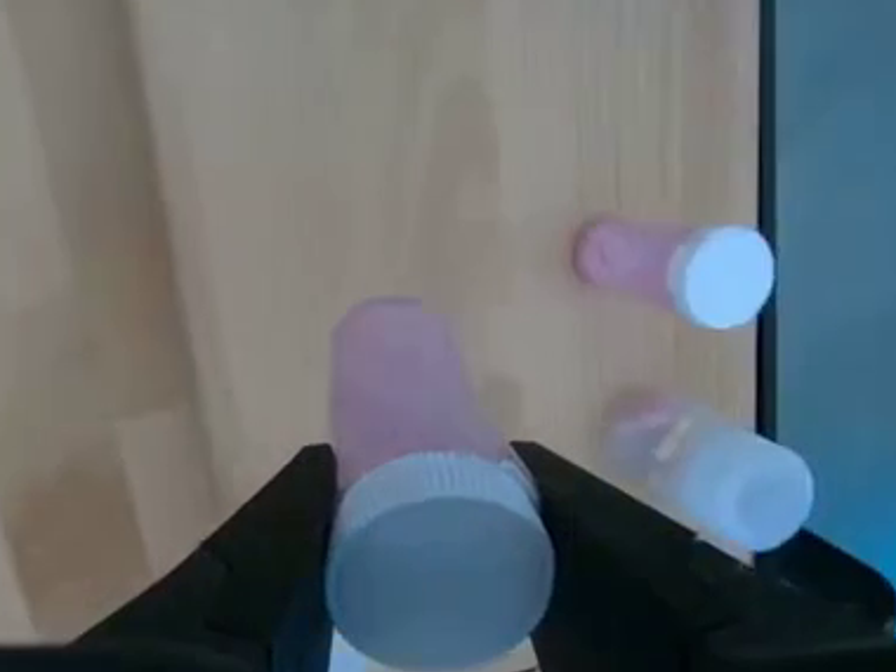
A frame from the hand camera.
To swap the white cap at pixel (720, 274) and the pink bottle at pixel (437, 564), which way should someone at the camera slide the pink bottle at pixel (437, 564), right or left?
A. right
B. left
A. right
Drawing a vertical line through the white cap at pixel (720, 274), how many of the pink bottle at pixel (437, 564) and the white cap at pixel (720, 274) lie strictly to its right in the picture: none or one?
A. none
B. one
A. none
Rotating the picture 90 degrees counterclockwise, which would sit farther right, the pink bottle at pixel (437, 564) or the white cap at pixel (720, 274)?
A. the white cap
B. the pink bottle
B. the pink bottle
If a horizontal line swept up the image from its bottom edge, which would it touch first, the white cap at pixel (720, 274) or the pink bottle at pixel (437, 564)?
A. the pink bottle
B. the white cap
A. the pink bottle
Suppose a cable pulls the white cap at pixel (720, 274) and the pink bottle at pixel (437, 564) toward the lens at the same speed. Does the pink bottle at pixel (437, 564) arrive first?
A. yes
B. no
A. yes
